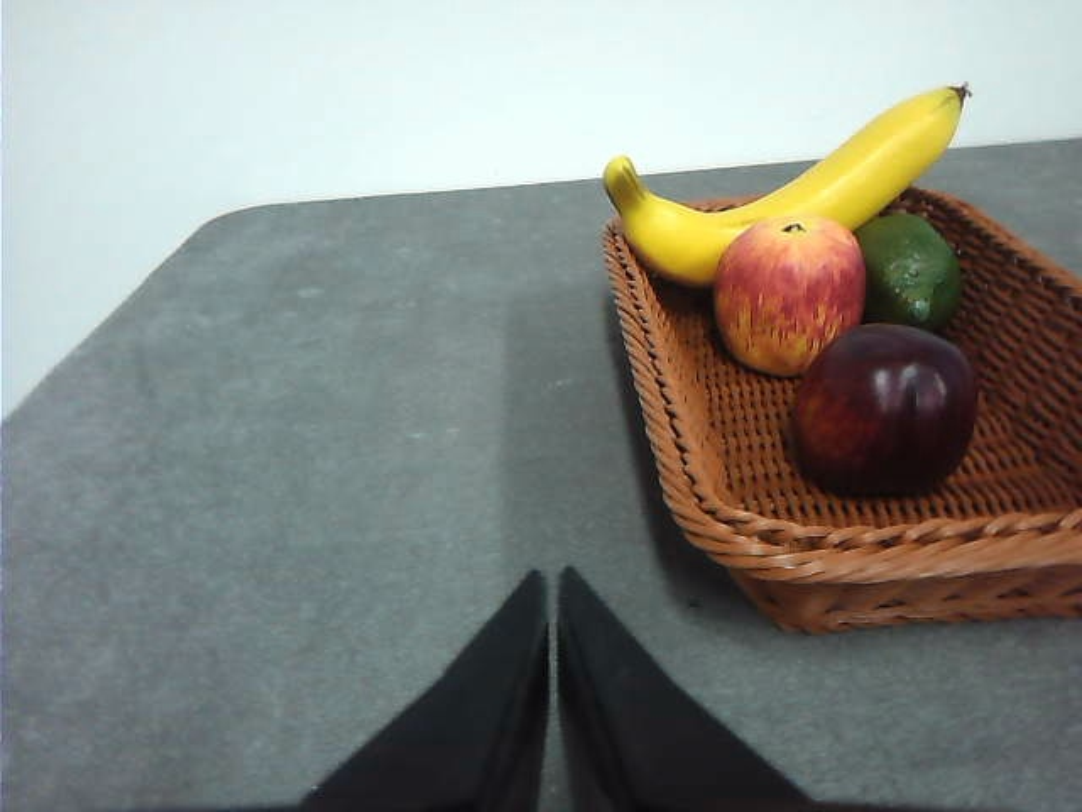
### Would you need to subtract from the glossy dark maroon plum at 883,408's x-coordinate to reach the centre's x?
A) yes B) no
A) yes

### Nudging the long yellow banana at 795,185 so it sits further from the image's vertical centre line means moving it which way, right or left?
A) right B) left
A) right

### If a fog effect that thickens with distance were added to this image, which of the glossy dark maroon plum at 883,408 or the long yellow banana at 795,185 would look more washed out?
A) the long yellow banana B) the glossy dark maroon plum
A) the long yellow banana

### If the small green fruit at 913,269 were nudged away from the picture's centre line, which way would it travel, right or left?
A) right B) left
A) right

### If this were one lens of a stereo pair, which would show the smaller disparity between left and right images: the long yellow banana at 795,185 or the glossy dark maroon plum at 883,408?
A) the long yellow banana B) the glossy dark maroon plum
A) the long yellow banana

